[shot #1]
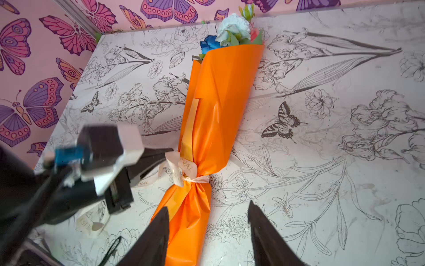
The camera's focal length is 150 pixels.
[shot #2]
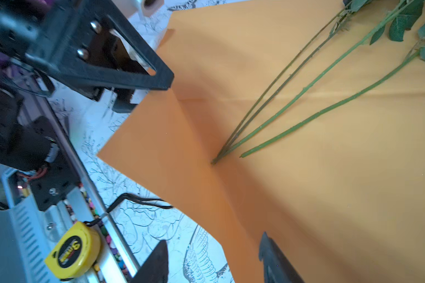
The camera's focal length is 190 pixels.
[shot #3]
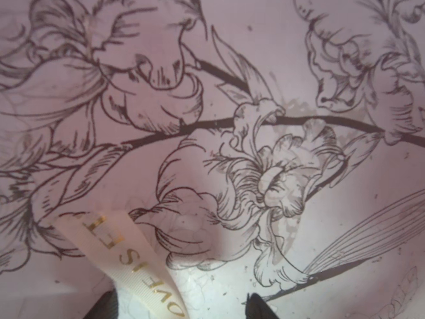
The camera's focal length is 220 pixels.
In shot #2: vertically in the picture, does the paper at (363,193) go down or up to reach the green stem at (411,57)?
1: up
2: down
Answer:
1
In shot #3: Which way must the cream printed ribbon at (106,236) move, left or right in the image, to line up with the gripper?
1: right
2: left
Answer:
1
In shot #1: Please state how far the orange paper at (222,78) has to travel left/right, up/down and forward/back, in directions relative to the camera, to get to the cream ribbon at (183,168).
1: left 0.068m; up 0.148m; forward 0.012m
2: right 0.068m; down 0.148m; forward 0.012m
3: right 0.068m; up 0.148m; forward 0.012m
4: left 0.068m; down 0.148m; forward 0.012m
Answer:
4
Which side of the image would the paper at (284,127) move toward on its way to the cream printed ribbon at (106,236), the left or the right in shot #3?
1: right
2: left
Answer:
2
